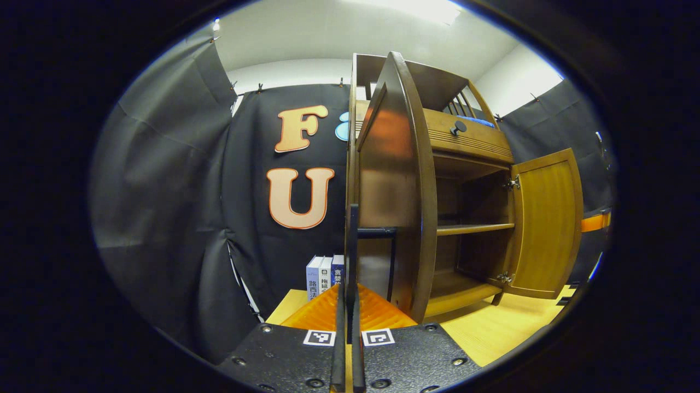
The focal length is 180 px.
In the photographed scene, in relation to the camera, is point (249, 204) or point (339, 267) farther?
point (249, 204)

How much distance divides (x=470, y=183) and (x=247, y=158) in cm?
104.5

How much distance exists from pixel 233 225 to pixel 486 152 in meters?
1.031

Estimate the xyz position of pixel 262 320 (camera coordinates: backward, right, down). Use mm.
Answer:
(-678, -490, 794)

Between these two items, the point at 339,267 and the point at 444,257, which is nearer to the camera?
the point at 339,267

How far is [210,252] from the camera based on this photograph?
535 mm

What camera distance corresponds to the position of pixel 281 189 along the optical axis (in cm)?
74.6

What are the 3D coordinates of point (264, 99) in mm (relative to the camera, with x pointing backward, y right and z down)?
(-787, -489, -664)

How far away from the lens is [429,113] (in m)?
0.401

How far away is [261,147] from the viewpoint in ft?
2.495

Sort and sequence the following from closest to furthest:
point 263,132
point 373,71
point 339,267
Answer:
point 339,267, point 373,71, point 263,132

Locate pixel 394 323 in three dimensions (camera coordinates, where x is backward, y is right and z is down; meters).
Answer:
(-0.071, 0.026, 0.078)

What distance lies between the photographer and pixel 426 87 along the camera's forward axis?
0.662 meters

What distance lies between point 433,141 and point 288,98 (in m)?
0.853

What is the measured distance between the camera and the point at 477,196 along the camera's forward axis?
0.586 m

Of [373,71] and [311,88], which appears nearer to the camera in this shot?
[373,71]

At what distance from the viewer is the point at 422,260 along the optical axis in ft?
0.346

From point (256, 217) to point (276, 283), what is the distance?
0.395 m

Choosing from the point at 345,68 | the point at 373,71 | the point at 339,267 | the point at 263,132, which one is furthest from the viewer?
the point at 345,68

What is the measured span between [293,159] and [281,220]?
318 millimetres

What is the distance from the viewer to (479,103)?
0.476 metres

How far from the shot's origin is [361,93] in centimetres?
50.7

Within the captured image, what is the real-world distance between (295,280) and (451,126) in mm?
947
